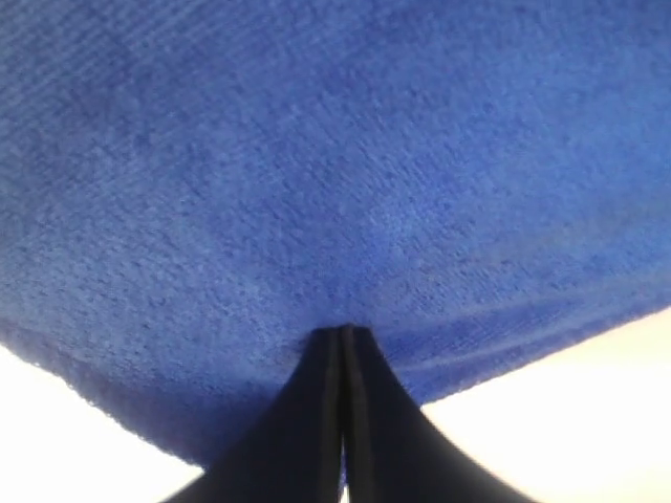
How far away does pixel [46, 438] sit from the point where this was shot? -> Around 5.4 in
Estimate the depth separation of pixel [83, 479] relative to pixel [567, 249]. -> Around 1.7 in
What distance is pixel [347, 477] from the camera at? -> Around 3.9 in
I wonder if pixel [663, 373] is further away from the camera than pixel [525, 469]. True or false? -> False
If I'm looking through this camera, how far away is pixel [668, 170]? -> Around 4.0 in
